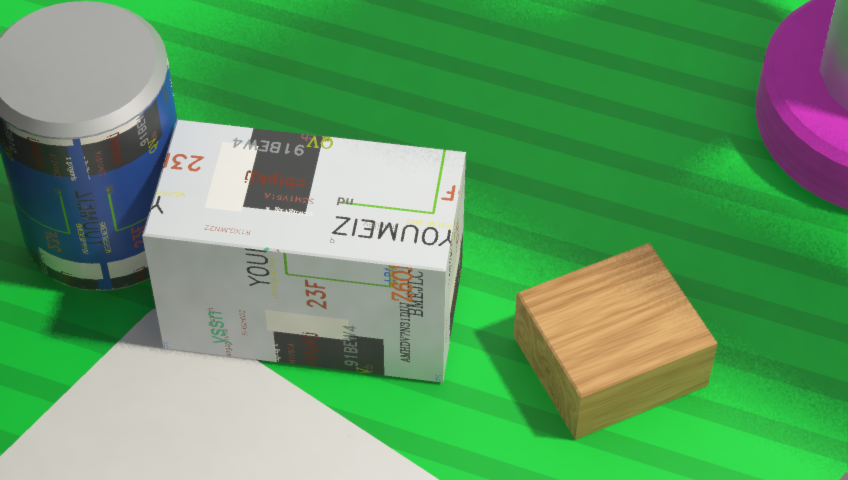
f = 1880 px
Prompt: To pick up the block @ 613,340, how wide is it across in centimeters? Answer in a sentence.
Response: It measures about 7.1 centimeters.

